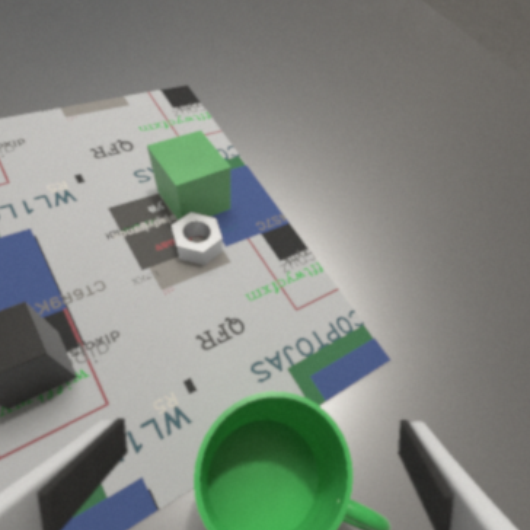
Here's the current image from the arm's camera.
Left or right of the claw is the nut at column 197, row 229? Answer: left
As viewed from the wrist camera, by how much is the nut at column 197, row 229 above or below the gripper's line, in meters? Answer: 0.068 m up
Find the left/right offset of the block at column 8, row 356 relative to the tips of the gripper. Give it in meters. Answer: 0.164 m to the left
